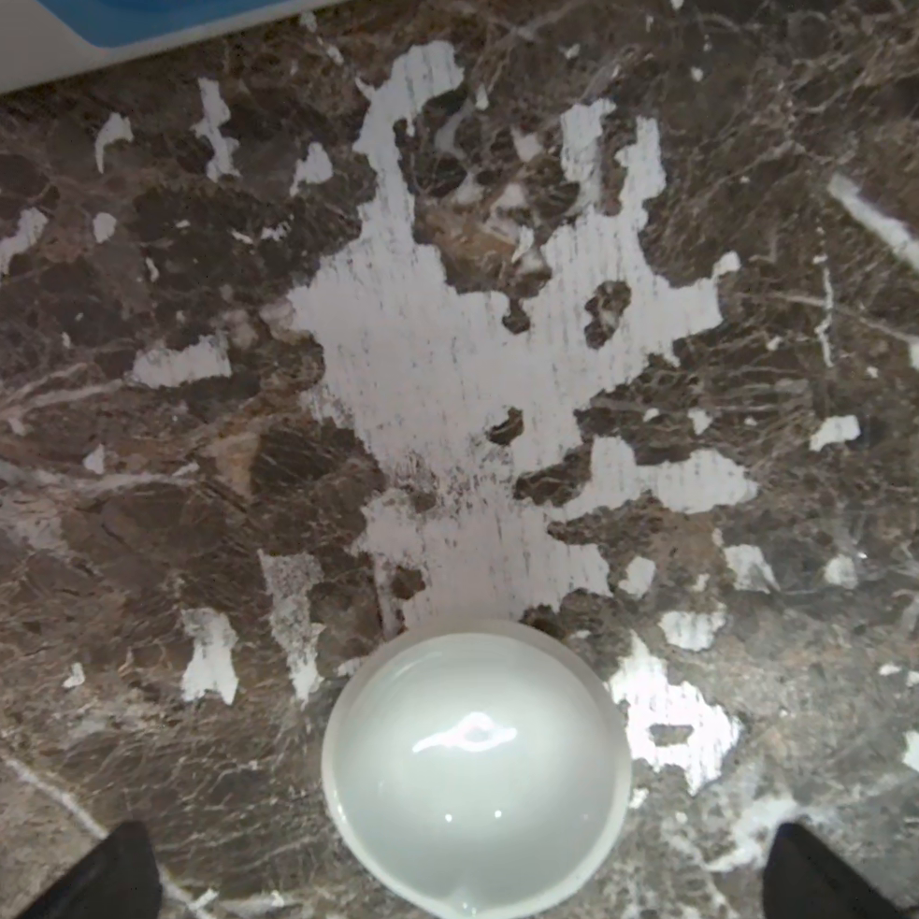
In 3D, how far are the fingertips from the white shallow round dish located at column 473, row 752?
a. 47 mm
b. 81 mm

a

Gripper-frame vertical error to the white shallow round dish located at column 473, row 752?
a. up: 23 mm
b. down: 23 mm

b

